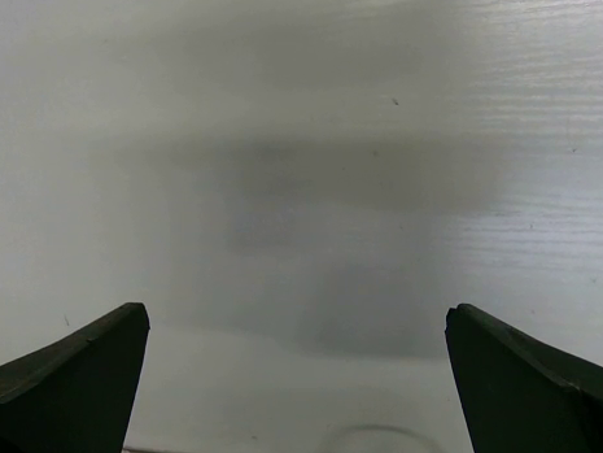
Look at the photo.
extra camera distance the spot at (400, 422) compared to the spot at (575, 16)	74 mm
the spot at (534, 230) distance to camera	191 mm
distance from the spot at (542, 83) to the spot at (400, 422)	159 mm
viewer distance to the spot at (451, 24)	172 mm
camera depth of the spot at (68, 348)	105 mm
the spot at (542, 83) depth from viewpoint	172 mm
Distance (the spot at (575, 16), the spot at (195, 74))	134 mm
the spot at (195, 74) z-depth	199 mm
